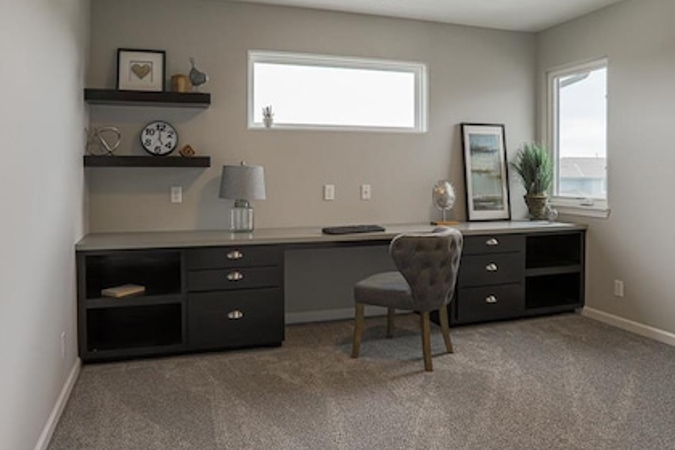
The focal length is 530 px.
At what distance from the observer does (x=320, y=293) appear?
14.3 ft

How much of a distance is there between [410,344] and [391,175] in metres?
1.48

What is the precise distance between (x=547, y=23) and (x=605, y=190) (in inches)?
62.0

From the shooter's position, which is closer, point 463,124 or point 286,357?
point 286,357

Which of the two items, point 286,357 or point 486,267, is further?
point 486,267

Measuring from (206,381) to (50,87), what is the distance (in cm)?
178

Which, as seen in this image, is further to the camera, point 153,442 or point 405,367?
point 405,367

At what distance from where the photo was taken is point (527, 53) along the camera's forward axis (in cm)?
495

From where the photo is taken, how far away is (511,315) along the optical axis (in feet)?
14.2

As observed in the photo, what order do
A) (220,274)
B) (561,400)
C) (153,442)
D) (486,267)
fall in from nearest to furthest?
(153,442), (561,400), (220,274), (486,267)

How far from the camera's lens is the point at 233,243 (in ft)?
11.4

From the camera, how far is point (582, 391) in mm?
2979

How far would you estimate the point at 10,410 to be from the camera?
183 centimetres

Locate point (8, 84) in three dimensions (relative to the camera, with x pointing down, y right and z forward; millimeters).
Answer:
(-480, -1120, 1755)

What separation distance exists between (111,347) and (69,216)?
35.4 inches

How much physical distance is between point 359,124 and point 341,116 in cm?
17

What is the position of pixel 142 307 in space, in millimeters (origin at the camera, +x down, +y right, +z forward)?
(586, -1403, 3832)

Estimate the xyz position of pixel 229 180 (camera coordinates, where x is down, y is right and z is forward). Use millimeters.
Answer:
(-325, -785, 3795)

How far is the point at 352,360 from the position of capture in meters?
3.46

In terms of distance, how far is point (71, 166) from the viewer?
306cm

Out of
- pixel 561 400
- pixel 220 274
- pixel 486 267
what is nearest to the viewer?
pixel 561 400

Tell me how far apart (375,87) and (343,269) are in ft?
5.21

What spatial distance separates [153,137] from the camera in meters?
3.87
